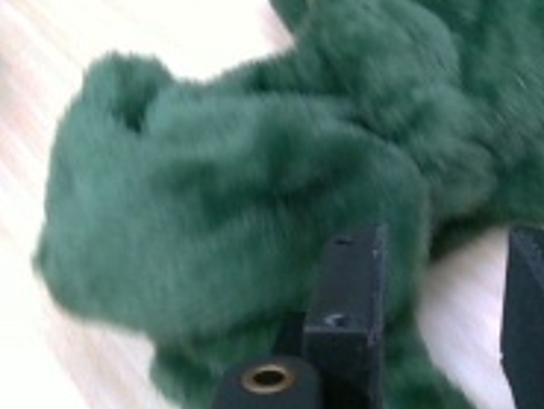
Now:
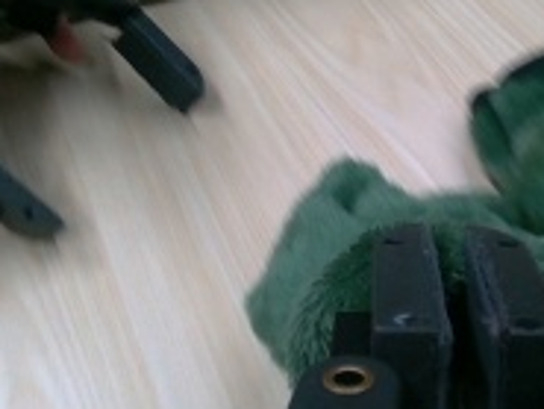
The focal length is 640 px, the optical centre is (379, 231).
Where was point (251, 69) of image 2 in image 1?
[22, 4]
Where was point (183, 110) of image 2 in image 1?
out of view
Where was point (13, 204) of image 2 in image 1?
out of view
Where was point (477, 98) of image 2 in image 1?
out of view
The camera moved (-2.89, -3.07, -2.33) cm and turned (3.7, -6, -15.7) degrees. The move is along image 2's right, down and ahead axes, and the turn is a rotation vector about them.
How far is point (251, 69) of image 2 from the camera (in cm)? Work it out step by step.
In image 1: (22, 4)
Lens distortion: small
With the camera's turn undone = (22, 4) rotated by (-3.7, 6, 15.7) degrees = (174, -15)
Parallax in y = -15 - 69 = -84 px
Pixels from centre = -15 - 231 = -246 px
Depth = (focal length * move down - pixels from centre * move ahead) / parallax = (640 * (-3.07) - (-246) * (-2.33)) / (-84) = (-1964.8 - 573.18) / (-84) = -2537.98 / (-84) = 30.2 cm
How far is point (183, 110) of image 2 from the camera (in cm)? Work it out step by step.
In image 1: out of view, so can't triangulate
Estimated depth ~ 27.4 cm
